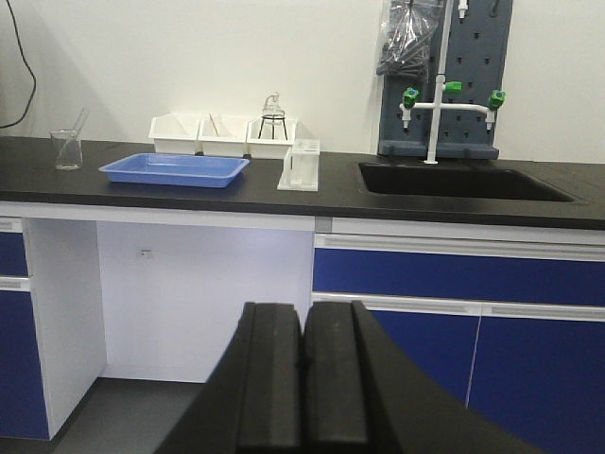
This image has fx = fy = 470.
Check whether the distance from the camera to the spot at pixel column 320, row 176 is below 2 m. Reply YES or NO.
YES
Any idea how far the spot at pixel column 420, row 323 is from the spot at pixel column 474, row 421? Roughly is fine.
Roughly 1.1 m
So how far away from us is the spot at pixel column 63, row 75 in this picture? Roughly is fine.
Roughly 1.7 m
